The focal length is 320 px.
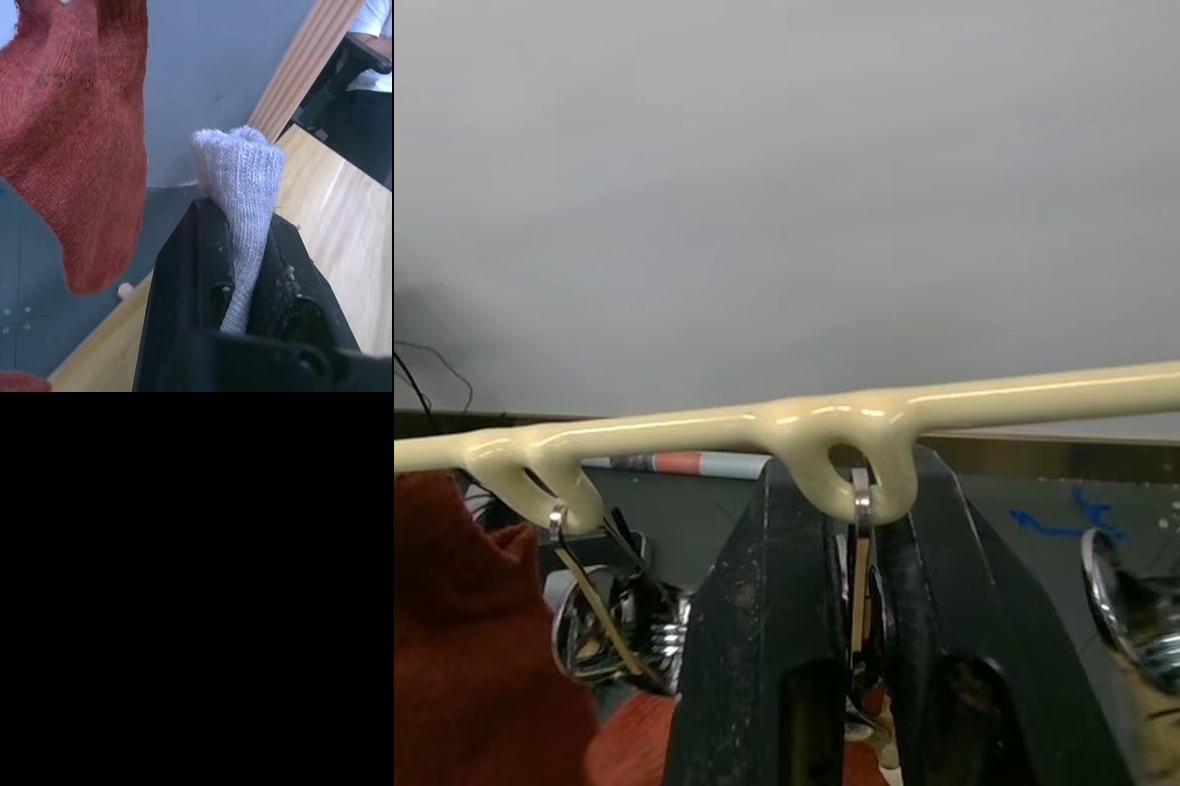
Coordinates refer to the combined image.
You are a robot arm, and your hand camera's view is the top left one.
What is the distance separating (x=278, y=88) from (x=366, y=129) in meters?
0.733

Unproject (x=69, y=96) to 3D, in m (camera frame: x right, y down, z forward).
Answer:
(-0.026, -0.020, 0.066)

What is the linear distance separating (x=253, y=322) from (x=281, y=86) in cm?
34.6

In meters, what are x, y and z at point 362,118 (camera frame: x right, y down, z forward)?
(0.511, -0.238, 0.967)

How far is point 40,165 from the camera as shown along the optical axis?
0.209ft

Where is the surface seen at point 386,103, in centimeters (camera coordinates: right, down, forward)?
(57.5, -28.0, 94.9)

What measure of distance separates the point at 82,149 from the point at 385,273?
0.361 metres

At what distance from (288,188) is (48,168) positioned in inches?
13.32

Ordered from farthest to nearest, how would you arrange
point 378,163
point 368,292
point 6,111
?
point 378,163
point 368,292
point 6,111

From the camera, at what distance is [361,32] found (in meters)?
0.986

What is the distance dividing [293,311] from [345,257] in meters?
0.305

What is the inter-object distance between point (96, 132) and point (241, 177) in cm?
3.4

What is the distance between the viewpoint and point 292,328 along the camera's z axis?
60mm

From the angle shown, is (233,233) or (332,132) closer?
(233,233)

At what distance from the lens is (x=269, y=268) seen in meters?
0.067

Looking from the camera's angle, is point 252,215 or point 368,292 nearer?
point 252,215

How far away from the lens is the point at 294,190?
37.5 centimetres

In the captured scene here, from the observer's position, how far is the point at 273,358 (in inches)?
1.98

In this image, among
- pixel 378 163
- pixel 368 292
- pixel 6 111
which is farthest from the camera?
pixel 378 163

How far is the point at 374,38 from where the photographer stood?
986 millimetres

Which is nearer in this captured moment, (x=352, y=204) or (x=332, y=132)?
(x=352, y=204)

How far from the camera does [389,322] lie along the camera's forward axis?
0.290 metres

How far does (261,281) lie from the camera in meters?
0.069
